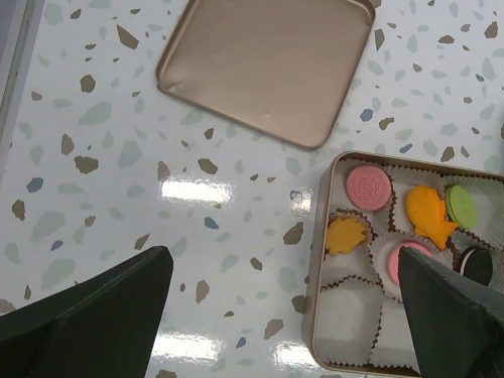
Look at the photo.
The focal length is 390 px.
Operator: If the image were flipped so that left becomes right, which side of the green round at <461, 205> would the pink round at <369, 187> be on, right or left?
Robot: right
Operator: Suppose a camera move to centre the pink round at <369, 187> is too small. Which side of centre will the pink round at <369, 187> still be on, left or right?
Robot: right
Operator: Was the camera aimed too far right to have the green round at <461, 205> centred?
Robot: no
